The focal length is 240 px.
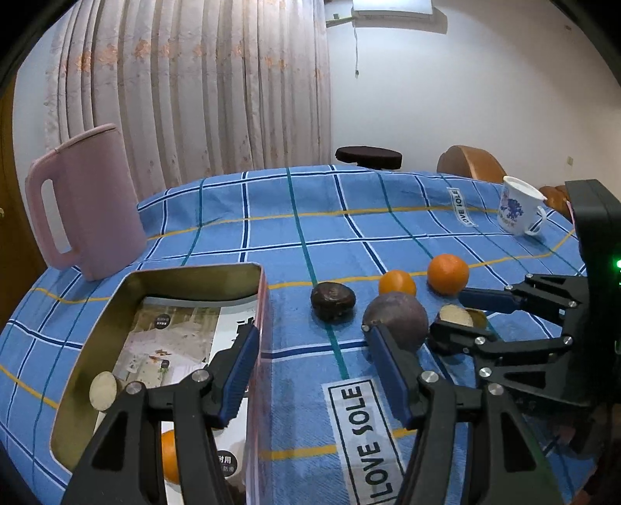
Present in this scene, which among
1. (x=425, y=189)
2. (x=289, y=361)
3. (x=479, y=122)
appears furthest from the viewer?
(x=479, y=122)

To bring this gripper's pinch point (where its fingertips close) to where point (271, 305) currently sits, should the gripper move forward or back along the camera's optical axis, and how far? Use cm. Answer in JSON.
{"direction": "forward", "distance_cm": 7.6}

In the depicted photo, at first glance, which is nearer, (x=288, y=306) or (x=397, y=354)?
(x=397, y=354)

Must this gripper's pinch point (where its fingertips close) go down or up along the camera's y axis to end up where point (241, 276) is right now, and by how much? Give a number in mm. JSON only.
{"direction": "up", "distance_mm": 27}

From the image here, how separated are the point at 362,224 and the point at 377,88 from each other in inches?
95.92

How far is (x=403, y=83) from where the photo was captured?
5.767 ft

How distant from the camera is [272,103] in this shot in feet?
4.532

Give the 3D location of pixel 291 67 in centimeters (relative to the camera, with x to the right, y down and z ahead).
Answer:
(-17.3, -162.3, 141.6)

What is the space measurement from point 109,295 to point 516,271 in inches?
21.74

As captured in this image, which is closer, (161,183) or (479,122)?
(161,183)

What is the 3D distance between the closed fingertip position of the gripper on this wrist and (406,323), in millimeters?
65

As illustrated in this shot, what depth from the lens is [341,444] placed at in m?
0.116

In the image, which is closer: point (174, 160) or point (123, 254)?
point (123, 254)

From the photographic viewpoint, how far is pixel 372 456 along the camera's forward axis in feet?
0.353

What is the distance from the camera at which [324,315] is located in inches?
7.79

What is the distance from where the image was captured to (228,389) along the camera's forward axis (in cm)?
7.2

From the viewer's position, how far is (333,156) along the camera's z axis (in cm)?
242.1

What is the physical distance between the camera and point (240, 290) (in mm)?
211

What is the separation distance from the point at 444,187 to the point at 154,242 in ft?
1.726

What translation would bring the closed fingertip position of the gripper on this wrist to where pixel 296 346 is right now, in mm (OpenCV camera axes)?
(-12, 28, 51)

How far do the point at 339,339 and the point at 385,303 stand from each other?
51mm

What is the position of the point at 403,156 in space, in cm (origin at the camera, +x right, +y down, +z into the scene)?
(97.7, -120.5, 225.0)

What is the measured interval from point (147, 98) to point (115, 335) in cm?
99.9

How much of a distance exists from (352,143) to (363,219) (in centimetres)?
239.2

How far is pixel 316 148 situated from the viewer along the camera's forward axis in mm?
2117

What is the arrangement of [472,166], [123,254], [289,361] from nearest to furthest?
[289,361] < [123,254] < [472,166]

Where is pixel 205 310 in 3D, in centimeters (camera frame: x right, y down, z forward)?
(-10.2, 4.1, 21.0)
